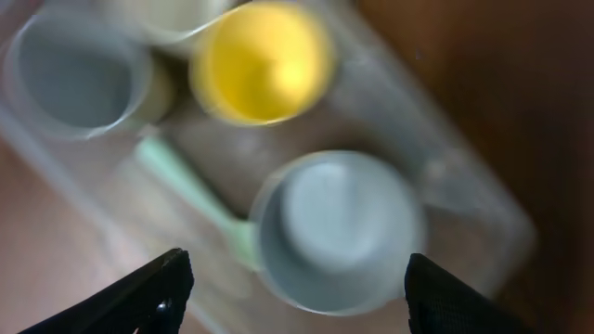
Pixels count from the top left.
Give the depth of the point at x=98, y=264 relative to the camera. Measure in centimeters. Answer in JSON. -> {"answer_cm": 27.7}
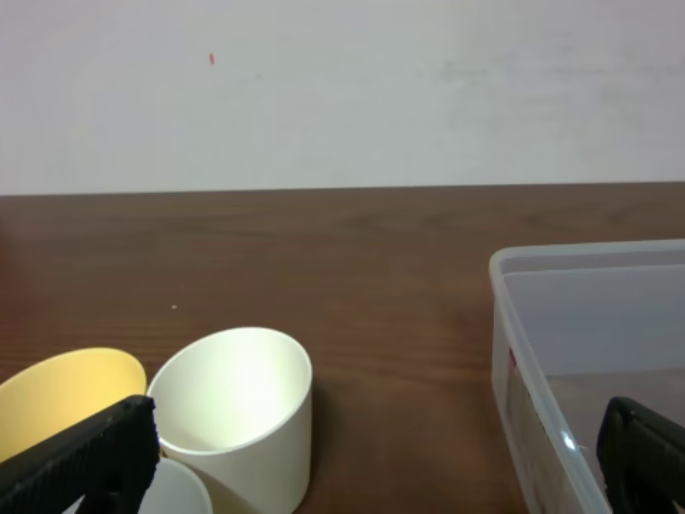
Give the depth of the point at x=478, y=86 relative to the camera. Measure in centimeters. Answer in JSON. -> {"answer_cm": 52.1}
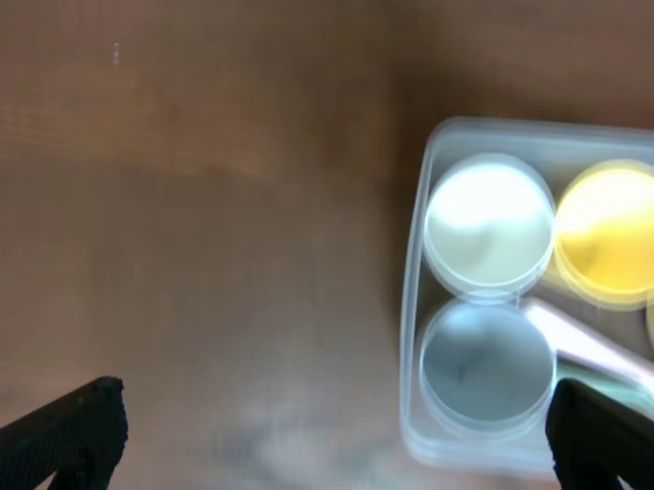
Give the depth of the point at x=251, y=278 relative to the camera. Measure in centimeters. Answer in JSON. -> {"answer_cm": 34.6}
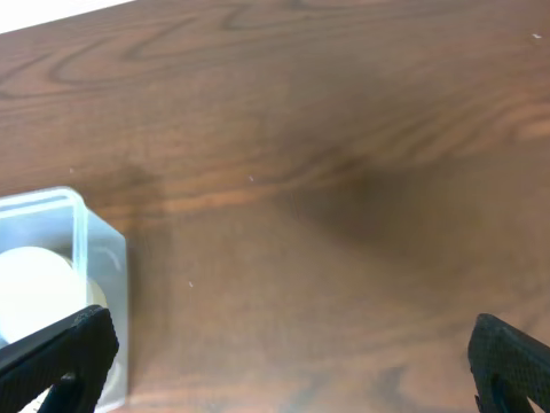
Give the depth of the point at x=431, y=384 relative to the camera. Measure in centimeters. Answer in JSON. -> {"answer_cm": 30.7}
